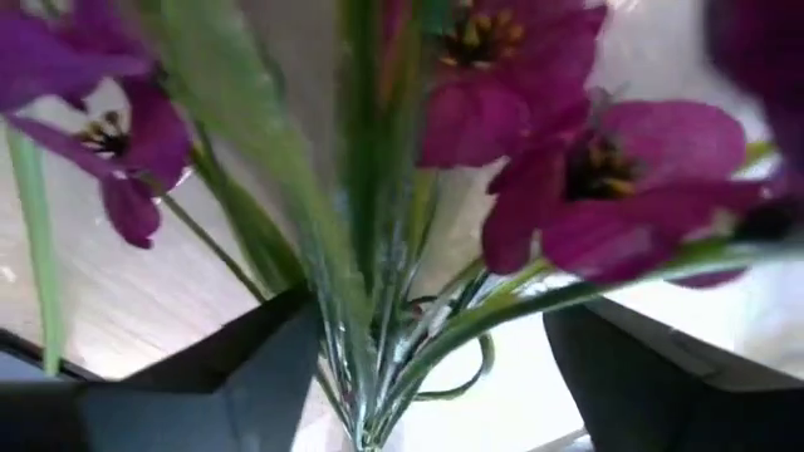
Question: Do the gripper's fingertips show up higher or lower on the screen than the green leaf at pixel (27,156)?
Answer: lower

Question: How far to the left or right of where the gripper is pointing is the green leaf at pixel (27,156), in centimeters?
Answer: 10.5 to the left

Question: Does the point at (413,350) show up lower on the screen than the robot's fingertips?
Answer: yes

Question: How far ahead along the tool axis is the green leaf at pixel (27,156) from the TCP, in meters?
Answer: 0.006

